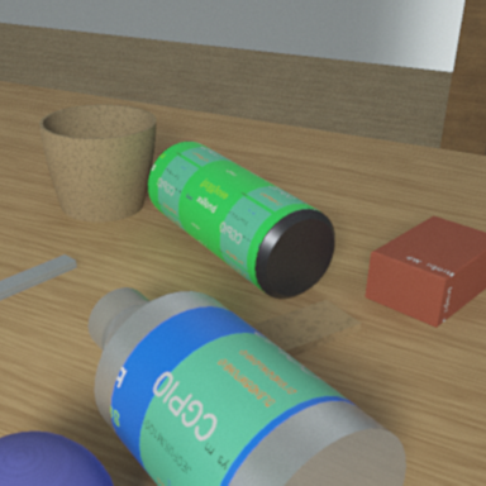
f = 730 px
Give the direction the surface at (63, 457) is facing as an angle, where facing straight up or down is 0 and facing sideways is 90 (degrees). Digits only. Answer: 25
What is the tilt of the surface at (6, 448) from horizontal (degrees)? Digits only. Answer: 14
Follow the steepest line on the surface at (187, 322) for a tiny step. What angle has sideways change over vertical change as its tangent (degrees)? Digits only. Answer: 84
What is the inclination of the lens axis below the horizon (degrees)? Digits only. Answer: 27
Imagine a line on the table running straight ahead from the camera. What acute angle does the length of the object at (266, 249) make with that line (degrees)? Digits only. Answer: 34
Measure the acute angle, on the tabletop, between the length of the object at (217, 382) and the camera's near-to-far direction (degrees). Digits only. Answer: 38
